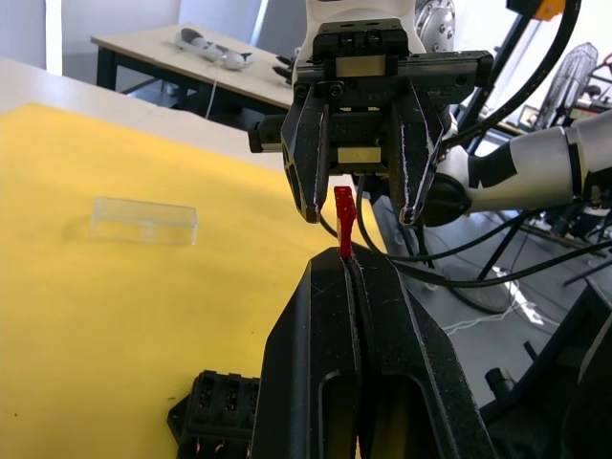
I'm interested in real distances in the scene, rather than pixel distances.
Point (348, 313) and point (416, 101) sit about 95 millimetres from each other.
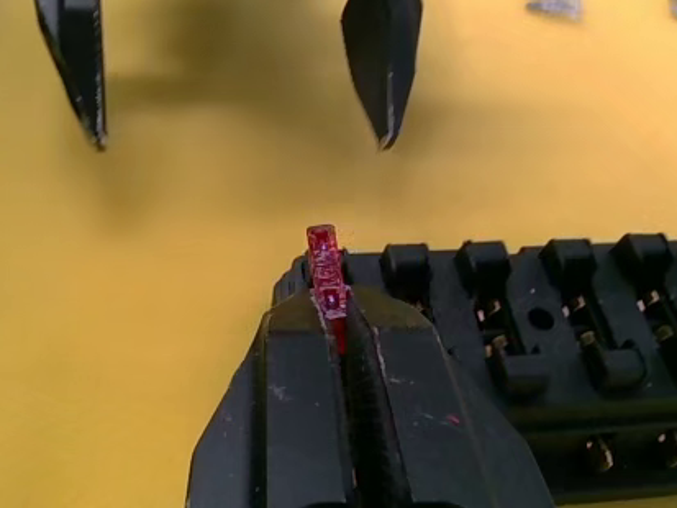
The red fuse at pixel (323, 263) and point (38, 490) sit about 75 millimetres from each other.
